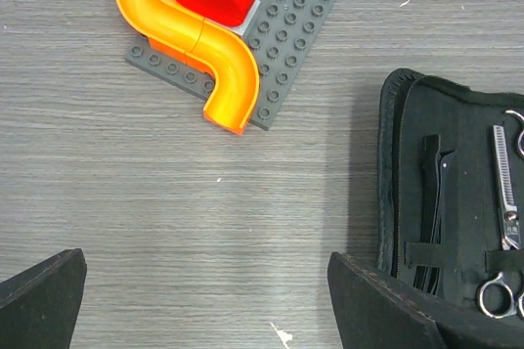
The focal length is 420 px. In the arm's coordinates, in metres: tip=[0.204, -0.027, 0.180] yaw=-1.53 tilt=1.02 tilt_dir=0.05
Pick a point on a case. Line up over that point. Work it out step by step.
Case: at (439, 116)
Going straight down, the gripper lands at: (210, 266)
Gap right in the picture ≈ 0.169 m
Gap up in the picture ≈ 0.108 m
Picture right, in the arm's axes = (cos(yaw), sin(yaw)) = (cos(-1.53), sin(-1.53)) = (0.041, -0.999)
Picture up, in the arm's axes = (-sin(yaw), cos(yaw)) = (0.999, 0.041)
Move = gap right * picture right + gap up * picture up = 0.169 * (0.041, -0.999) + 0.108 * (0.999, 0.041) = (0.115, -0.164) m
New position = tip + move = (0.204, -0.027) + (0.115, -0.164) = (0.319, -0.191) m
Distance to move = sqrt(0.115^2 + (-0.164)^2) = 0.200 m
Lined up to begin with (within 0.02 m)? 0.200 >= 0.02, so no
